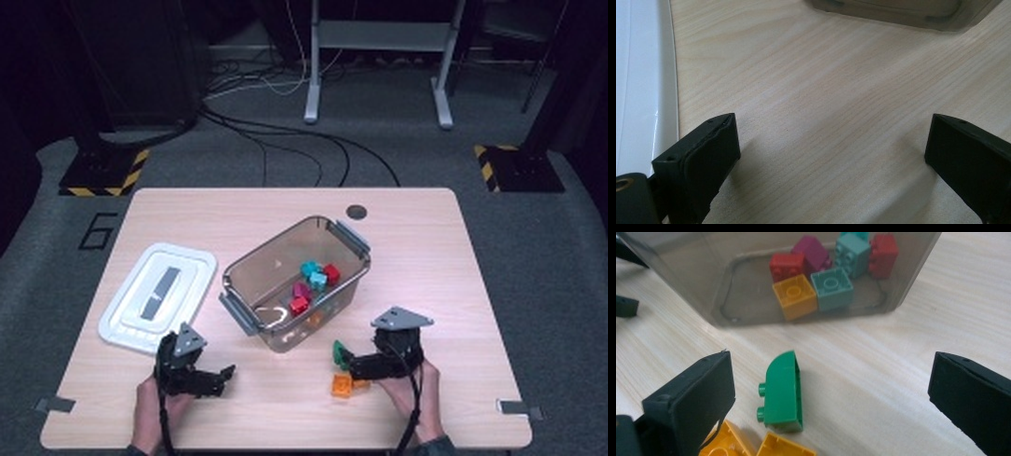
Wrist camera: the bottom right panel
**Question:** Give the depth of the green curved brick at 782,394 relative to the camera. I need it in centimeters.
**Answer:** Its depth is about 12.4 centimeters.

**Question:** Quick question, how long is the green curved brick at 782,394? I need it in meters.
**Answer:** Looks like 0.047 meters.

